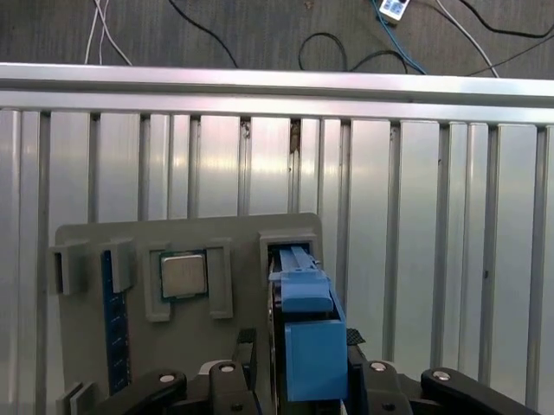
Operator: which one closer to camera, the spot at pixel 386,268 or the spot at pixel 202,44?
Robot: spot at pixel 386,268
Operator: Judging from the image, how far is the spot at pixel 202,272 from the spot at pixel 86,100? Answer in mm. Digits only.
Robot: 165
Operator: Depth estimate for the spot at pixel 499,68, please. Answer in mm. Digits only.
Robot: 1128
Operator: What distance separates the spot at pixel 202,272 from the camera? Answer in mm. Digits only.
Robot: 257
Operator: does the spot at pixel 302,143 sit closer to the lens than the spot at pixel 166,22 does
Reply YES or NO.
Robot: YES.
Operator: Camera-to-spot at pixel 86,100 range? Answer in mm. Digits only.
Robot: 270
Operator: How far is the spot at pixel 499,68 from the spot at pixel 202,44? Answer in mm. Digits only.
Robot: 983
